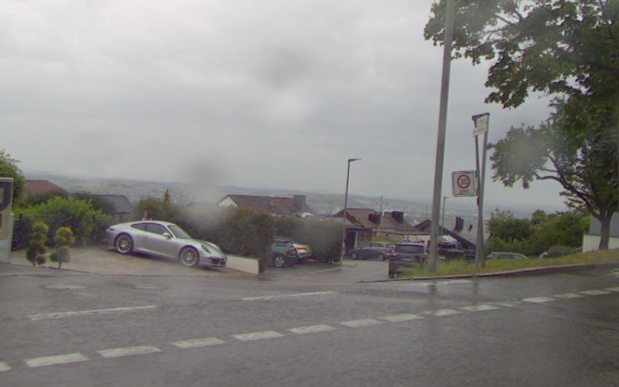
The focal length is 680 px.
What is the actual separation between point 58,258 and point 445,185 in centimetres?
1104

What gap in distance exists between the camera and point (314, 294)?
28.6 ft

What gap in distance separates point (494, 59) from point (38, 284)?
14.0 m

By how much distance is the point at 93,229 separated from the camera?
24377 millimetres

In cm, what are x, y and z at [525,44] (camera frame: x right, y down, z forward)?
(585, -397, 2001)

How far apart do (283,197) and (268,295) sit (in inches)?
2305

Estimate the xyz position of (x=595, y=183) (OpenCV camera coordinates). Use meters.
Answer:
(13.13, -0.49, 34.61)

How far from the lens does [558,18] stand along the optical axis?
1724cm

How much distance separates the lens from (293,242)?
1539 inches

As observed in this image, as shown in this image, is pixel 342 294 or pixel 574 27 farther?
pixel 574 27

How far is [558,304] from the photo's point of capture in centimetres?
909

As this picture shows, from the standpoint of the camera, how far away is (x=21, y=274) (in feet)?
34.0

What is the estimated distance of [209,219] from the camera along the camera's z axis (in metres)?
26.1

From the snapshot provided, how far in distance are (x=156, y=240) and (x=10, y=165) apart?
28.9ft

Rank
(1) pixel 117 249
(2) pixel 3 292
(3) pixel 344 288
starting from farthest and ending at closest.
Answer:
(1) pixel 117 249
(3) pixel 344 288
(2) pixel 3 292

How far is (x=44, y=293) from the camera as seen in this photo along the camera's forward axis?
320 inches

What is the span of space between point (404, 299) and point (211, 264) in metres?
14.5

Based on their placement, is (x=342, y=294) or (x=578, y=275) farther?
(x=578, y=275)

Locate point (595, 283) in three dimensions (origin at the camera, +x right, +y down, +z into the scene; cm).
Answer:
(423, 130, 1121)

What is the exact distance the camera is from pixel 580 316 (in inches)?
328

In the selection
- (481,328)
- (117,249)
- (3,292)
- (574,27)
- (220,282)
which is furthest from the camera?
(117,249)

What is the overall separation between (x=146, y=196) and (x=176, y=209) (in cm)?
134
